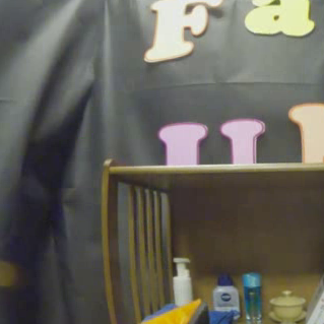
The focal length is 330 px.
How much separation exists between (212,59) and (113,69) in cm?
35.5

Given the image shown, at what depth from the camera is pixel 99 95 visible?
1.101m

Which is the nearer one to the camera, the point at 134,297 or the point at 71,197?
the point at 134,297

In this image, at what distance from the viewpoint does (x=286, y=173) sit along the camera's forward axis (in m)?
0.502

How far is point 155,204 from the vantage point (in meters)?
0.759

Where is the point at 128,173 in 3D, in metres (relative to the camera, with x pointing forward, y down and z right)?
(0.565, 0.021, -0.058)

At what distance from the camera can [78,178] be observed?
999mm

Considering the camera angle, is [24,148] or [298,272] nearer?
[298,272]

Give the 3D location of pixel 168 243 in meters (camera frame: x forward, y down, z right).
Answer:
(0.817, 0.229, 0.007)

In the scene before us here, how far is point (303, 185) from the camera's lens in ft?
2.208

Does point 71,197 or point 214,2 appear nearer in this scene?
point 71,197

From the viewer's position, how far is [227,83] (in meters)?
0.991

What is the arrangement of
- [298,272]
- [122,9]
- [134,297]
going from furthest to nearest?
1. [122,9]
2. [298,272]
3. [134,297]

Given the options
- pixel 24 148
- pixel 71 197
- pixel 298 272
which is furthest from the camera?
pixel 71 197

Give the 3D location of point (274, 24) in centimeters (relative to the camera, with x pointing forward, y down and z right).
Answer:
(102.3, -56.0, 34.8)

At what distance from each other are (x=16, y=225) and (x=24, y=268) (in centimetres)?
13.5

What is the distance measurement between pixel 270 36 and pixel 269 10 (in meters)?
0.152

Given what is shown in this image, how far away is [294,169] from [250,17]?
847 millimetres

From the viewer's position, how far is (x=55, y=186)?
98.7 centimetres

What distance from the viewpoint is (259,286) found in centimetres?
68.3

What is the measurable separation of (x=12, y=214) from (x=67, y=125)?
1.200ft

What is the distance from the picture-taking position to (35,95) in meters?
0.906

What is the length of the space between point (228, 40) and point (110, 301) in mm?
953
